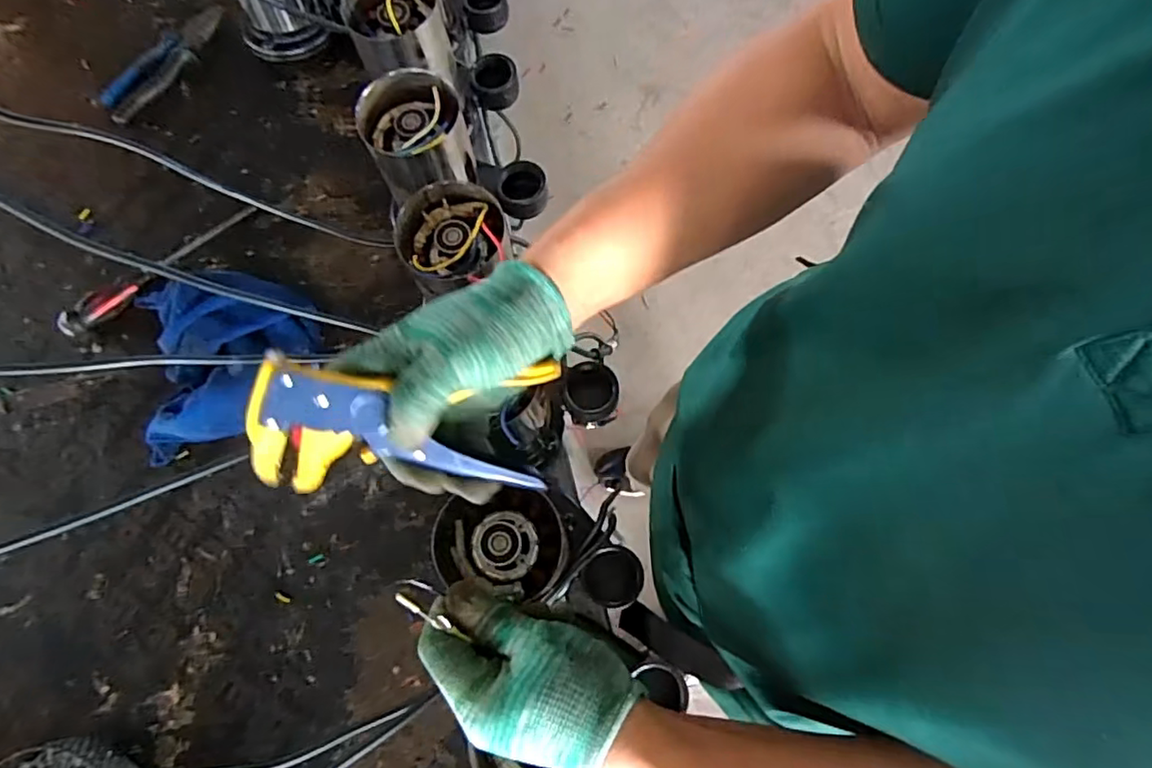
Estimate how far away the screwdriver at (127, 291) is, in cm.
66.6
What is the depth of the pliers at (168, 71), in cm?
75.1
